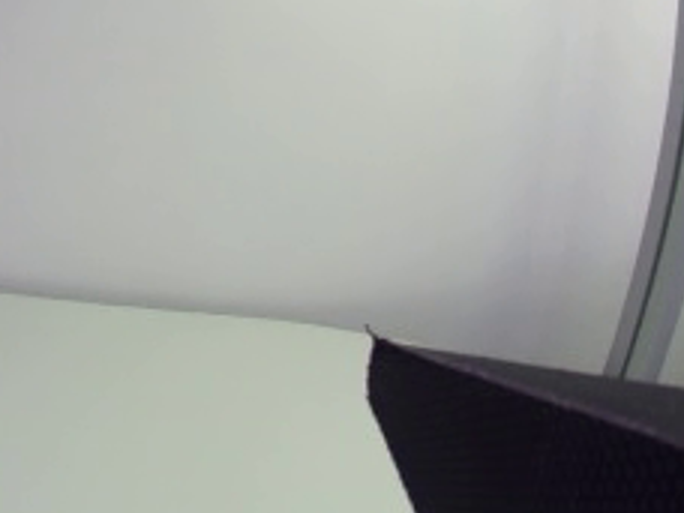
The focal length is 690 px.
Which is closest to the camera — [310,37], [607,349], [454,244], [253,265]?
[310,37]

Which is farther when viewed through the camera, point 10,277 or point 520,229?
point 520,229

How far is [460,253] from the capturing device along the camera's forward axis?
888 millimetres

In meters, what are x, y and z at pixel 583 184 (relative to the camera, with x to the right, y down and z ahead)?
(0.341, -0.090, 0.912)

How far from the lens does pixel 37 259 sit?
0.745 metres

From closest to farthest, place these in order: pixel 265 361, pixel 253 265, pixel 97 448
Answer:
pixel 97 448 → pixel 265 361 → pixel 253 265

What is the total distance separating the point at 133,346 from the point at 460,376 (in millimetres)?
630

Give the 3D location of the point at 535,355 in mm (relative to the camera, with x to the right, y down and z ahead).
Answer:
(289, 147, 977)

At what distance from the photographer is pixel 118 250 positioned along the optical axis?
76.7cm

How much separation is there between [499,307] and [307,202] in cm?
31.8

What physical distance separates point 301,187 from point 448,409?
71.9cm

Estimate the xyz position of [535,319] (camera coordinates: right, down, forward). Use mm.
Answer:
(281, 93, 956)

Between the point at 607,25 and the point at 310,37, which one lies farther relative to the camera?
the point at 607,25

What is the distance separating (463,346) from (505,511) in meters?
0.874

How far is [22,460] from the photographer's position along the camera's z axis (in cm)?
44.5

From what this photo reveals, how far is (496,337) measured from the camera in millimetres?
946

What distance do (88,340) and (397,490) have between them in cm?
35.2

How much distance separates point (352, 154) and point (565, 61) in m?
0.321

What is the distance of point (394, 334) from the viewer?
899 mm

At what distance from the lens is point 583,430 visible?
68mm

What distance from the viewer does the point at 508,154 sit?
86.5cm

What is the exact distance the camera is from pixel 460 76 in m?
0.816

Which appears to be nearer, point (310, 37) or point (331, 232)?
point (310, 37)
